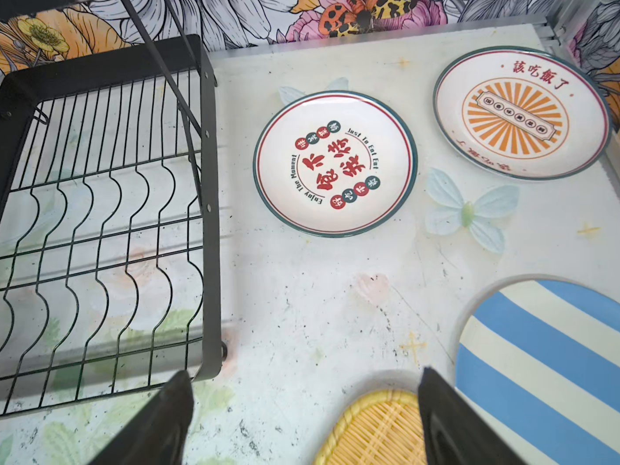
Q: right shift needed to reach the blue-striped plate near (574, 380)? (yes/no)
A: Yes.
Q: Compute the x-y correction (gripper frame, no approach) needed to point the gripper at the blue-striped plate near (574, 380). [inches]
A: 9.8 inches right / 6.1 inches down.
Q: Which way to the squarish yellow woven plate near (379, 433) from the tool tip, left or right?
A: Right.
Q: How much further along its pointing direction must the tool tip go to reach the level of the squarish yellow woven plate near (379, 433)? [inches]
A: 3.3 inches.
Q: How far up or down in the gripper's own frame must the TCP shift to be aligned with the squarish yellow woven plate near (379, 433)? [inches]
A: 7.0 inches down.
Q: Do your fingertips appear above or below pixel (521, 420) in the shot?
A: Above.
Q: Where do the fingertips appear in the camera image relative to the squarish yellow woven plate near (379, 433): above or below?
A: Above.
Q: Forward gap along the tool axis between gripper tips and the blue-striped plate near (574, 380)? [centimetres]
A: 11.2 centimetres.
